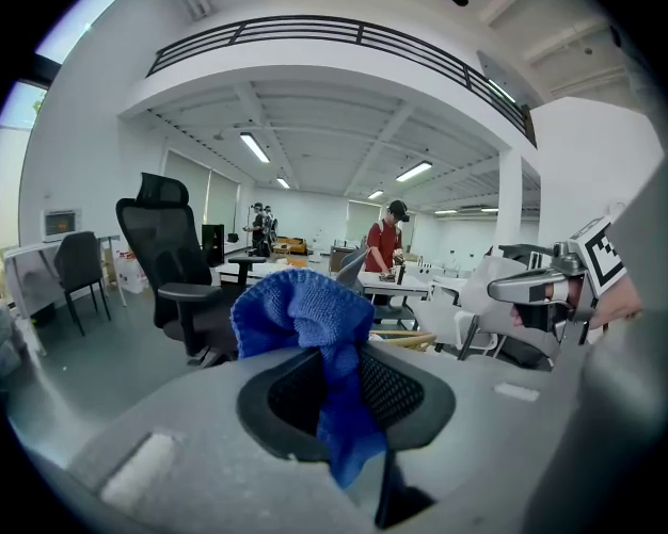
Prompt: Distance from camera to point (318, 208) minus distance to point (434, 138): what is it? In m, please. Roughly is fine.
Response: 3.3

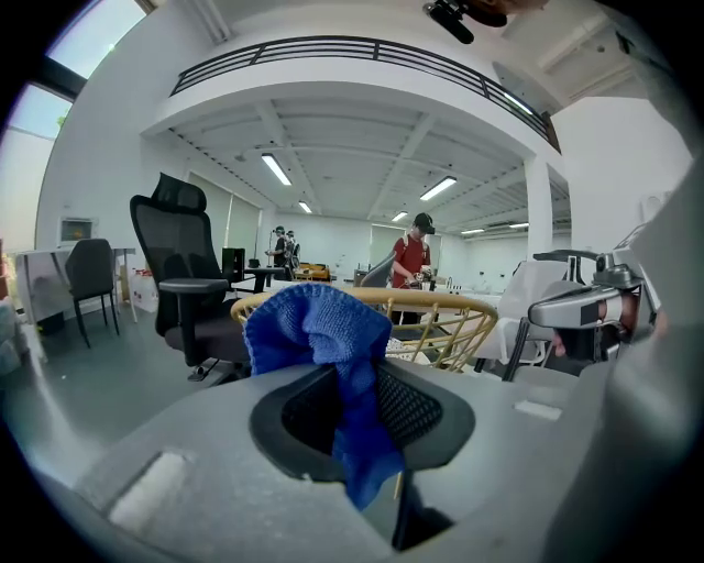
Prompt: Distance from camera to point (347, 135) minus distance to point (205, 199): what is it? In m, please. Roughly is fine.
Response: 1.3

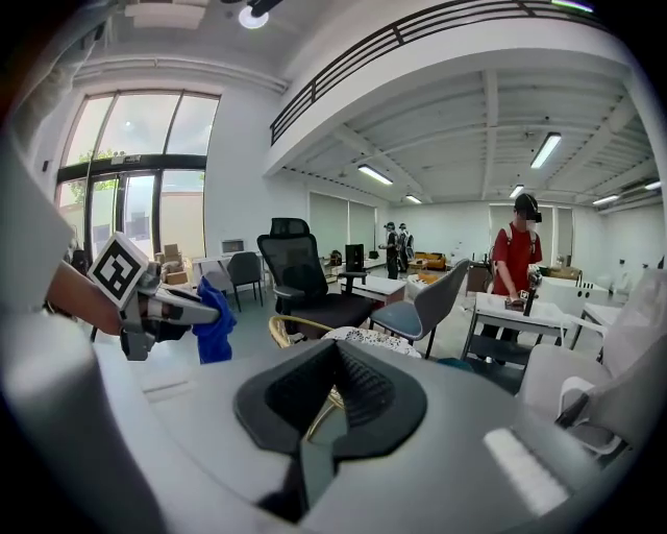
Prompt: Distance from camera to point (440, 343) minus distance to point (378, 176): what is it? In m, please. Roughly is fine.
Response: -1.4

